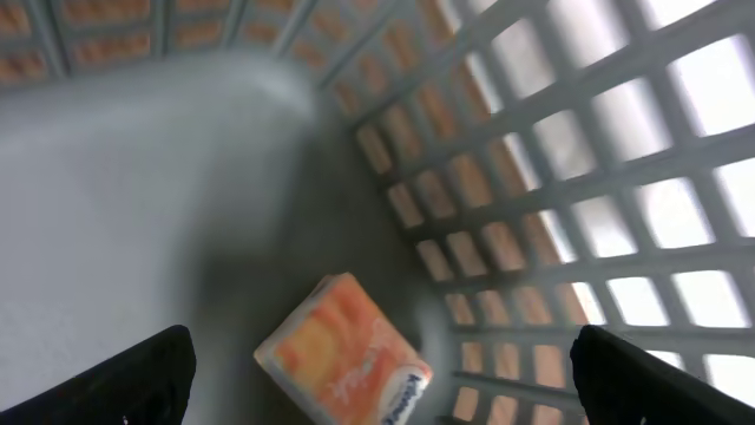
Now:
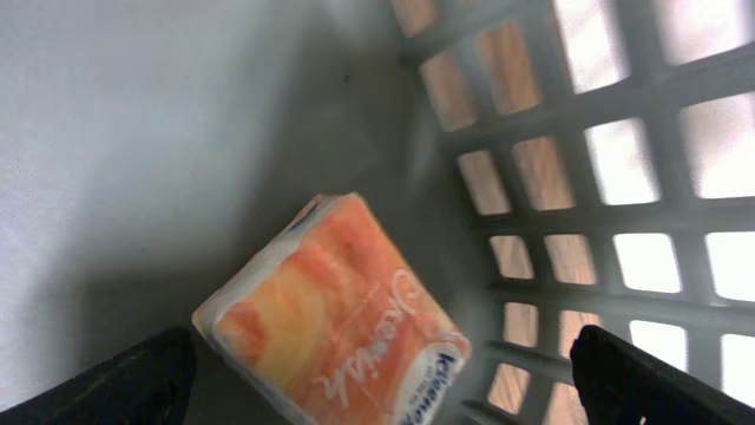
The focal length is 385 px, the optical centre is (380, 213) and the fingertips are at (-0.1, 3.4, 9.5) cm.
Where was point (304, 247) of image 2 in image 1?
[319, 306]
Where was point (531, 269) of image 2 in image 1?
[472, 317]
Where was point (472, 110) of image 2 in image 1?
[420, 215]
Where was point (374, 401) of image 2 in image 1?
[365, 402]
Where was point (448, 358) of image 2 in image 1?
[416, 378]
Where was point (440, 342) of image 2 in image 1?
[408, 366]
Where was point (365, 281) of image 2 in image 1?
[355, 326]
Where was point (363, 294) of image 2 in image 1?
[355, 334]
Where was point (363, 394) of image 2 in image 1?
[358, 397]
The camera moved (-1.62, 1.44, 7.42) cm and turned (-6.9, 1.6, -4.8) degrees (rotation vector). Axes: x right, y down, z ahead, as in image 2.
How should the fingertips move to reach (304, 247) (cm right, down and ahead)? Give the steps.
In image 1: (319, 306)
Lens distortion: small
With the camera's turn undone = (319, 306) rotated by (6.9, -1.6, 4.8) degrees = (304, 253)
Shift in y = 253 - 247 = 6 px, too small to triangulate
Depth by eye ≈ 9.7 cm
Right of the camera = (x - centre x) × depth / focal length = (304 - 380) × 9.7 / 385 = -1.9 cm
Down from the camera = (y - centre y) × depth / focal length = (247 - 213) × 9.7 / 385 = 0.9 cm
From the fingertips = (right, down, depth) - fingertips = (-1.9, 0.9, 9.7) - (-0.1, 3.4, 9.5) = (-1.8, -2.5, 0.2) cm
If I closed now, would that point be between the fingertips? no
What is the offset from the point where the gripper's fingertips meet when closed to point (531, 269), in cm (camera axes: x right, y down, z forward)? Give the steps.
In image 1: (472, 317)
Lens distortion: small
With the camera's turn undone = (472, 317) rotated by (6.9, -1.6, 4.8) degrees = (452, 275)
Shift in x = 452 - 531 = -79 px
Pixels from centre = 452 - 380 = 72 px
Depth = (focal length × move right - pixels from centre × move ahead) / shift = (385 × (-1.62) - 72 × 7.42) / (-79) = (-623.7 - 534.24) / (-79) = -1157.94 / (-79) = 14.7 cm
Right of the camera = (x - centre x) × depth / focal length = (531 - 380) × 14.7 / 385 = 5.8 cm
Down from the camera = (y - centre y) × depth / focal length = (269 - 213) × 14.7 / 385 = 2.1 cm
From the fingertips = (right, down, depth) - fingertips = (5.8, 2.1, 14.7) - (-0.1, 3.4, 9.5) = (5.9, -1.3, 5.2) cm
If I closed now, would that point be between the fingertips? no
